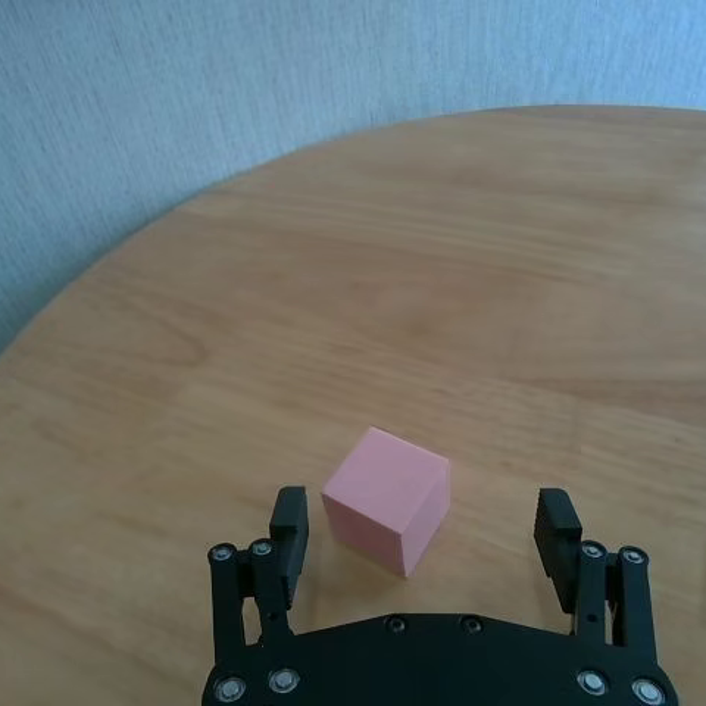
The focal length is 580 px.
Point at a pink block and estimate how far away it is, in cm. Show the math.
Location: (384, 496)
Endpoints: (357, 548), (417, 447)
Size in the image = √((417 - 357)² + (548 - 447)²) = 117 px
True size ≈ 3.9 cm
Distance from the camera = focal length · true size / size in the image = 580 · 3.9 / 117 = 19.3 cm
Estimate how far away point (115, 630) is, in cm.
18.3
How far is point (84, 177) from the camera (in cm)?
34.2
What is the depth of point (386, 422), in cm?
23.6
